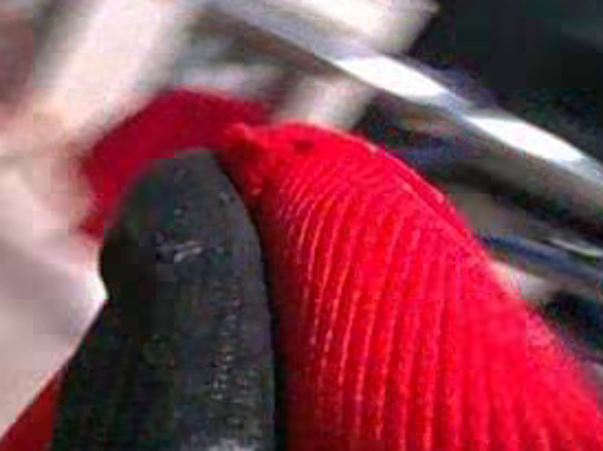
- What depth does the camera see the spot at <379, 163> at? (Unit: cm)
- 8.0 cm
- Which is nearer to us in this shot, the spot at <223, 166> or the spot at <183, 342>?
- The spot at <183, 342>
- Estimate the camera's range to the spot at <192, 328>. (Unit: cm)
- 6.3 cm
- What's the z-distance of the spot at <450, 306> from the camera? (Unit: cm)
- 6.5 cm
- At what distance from the camera does the spot at <298, 181> appear? (Unit: cm)
- 7.6 cm
- I want to know how far the spot at <379, 163> is from the spot at <192, 328>. (Unit: cm)
- 2.5 cm
- How far from the camera would you say the spot at <130, 207> is? (Unit: cm)
- 7.5 cm
- how far away is the spot at <298, 181> from the spot at <183, 342>
(Unit: cm)
- 2.0 cm
